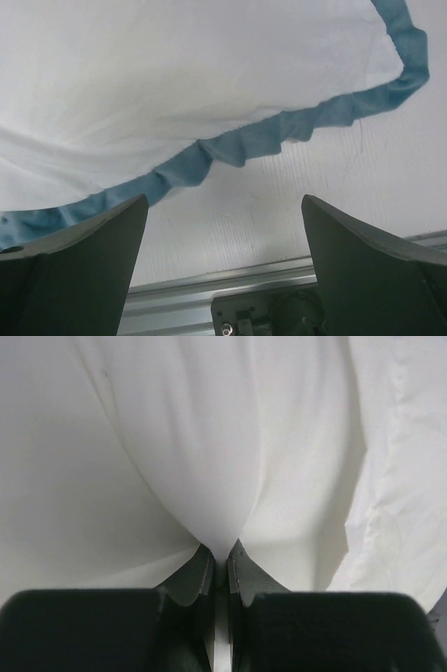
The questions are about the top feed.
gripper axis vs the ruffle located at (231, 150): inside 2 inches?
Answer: No.
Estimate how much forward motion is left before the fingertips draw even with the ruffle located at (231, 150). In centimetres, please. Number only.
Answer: 12.7
